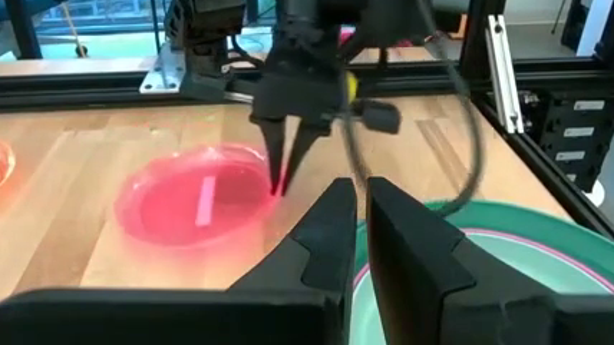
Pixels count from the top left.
For alignment with the small neon green plastic plate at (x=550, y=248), would you move the gripper left or right?
right

Give the along-axis distance from the fingertip plane to the small neon green plastic plate. Give it in centimetres.
roughly 20.5 centimetres

Estimate the vertical offset, in the gripper's own frame, from the end-effector axis to the small neon green plastic plate. Give it in centimetres.
down: 16.4 centimetres

